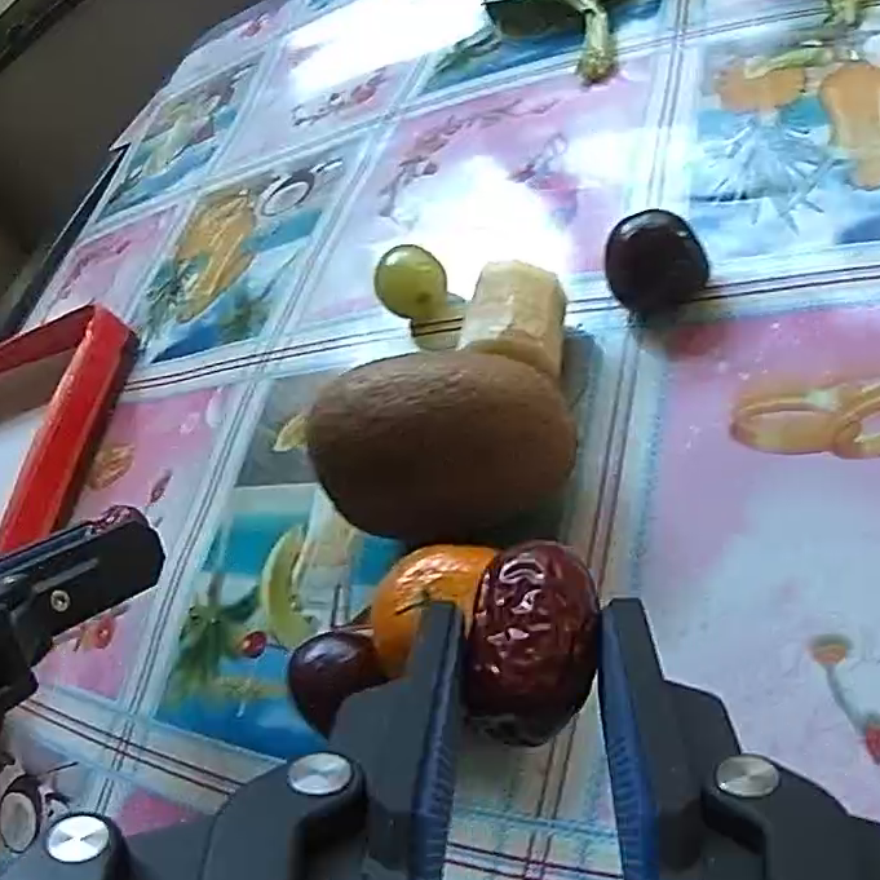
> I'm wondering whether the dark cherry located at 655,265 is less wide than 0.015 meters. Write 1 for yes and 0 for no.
0
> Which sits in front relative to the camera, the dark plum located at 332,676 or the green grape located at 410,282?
the dark plum
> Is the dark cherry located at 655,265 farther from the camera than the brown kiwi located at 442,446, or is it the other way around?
the dark cherry
